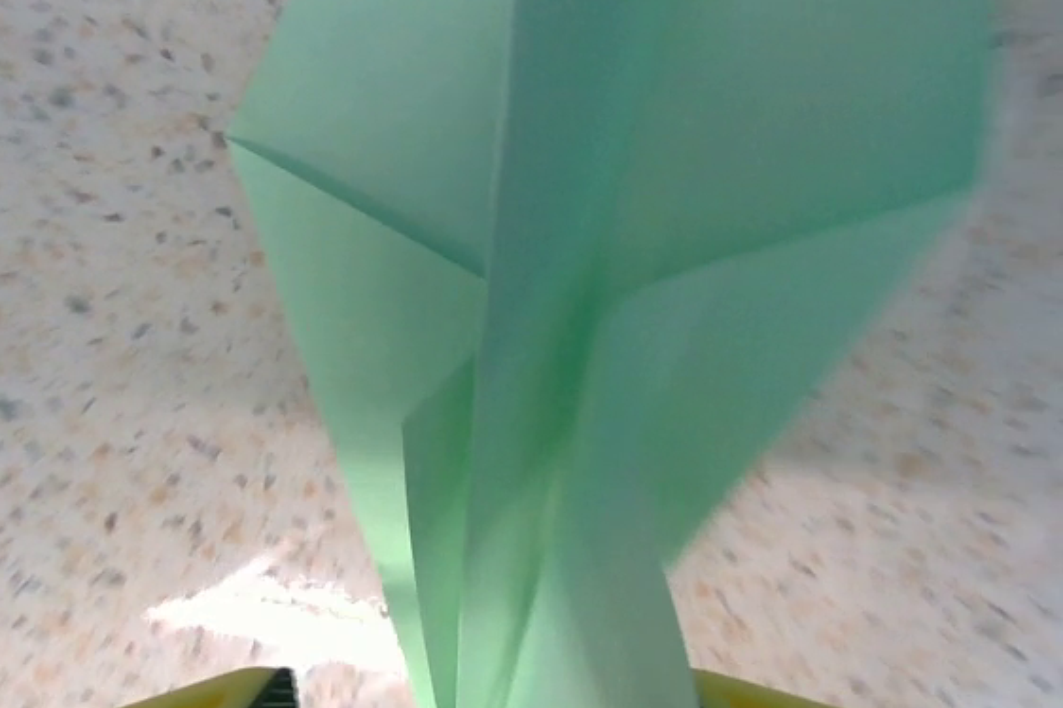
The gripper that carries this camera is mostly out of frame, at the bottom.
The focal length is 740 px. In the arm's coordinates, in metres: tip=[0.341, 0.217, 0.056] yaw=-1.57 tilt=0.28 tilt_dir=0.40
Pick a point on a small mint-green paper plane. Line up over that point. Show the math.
Small mint-green paper plane: pixel (572, 347)
Going straight down, the gripper lands at: (496, 569)
Error right in the picture ~ 0.013 m
Error up in the picture ~ 0.040 m
Picture right, in the arm's axes = (cos(yaw), sin(yaw)) = (cos(-1.57), sin(-1.57)) = (0.001, -1.000)
Picture up, in the arm's axes = (-sin(yaw), cos(yaw)) = (1.000, 0.001)
Move = error right * picture right + error up * picture up = 0.013 * (0.001, -1.000) + 0.040 * (1.000, 0.001) = (0.040, -0.013) m
Target = tip + move = (0.341, 0.217) + (0.040, -0.013) = (0.381, 0.204) m
Distance to move = sqrt(0.040**2 + (-0.013)**2) = 0.042 m
Lined up already (within 0.02 m)? 0.042 >= 0.02, so no
